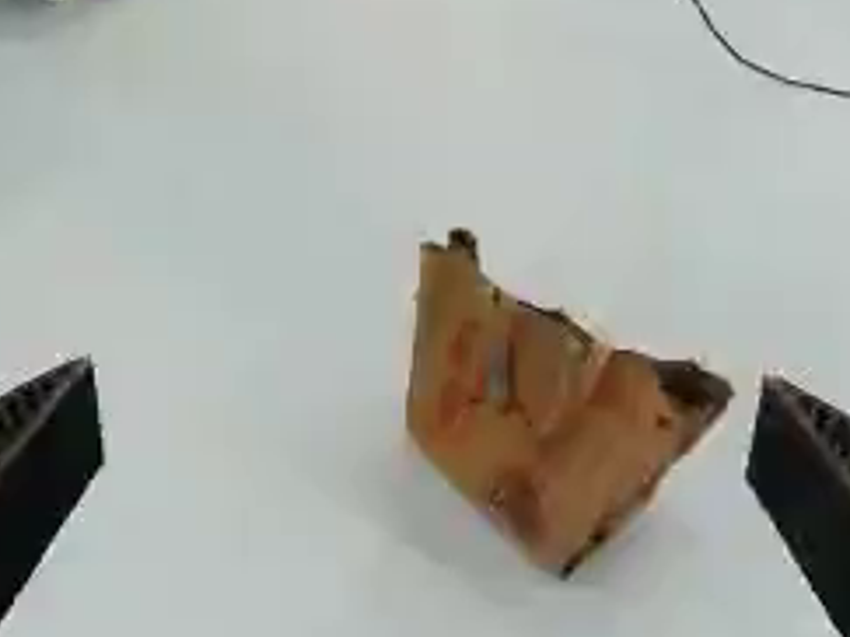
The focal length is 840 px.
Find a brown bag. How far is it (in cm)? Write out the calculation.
Position in the image: (557, 425)
Opposite edges: (415, 348), (654, 485)
Size in pixels = sqrt((654 - 415)**2 + (485 - 348)**2) = 275 px
Physical size ~ 31.6 cm
Depth = focal length * physical size / size in pixels = 840 * 31.6 / 275 = 96.5 cm
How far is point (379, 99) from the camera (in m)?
1.75
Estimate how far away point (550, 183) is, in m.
1.55
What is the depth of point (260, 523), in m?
1.03
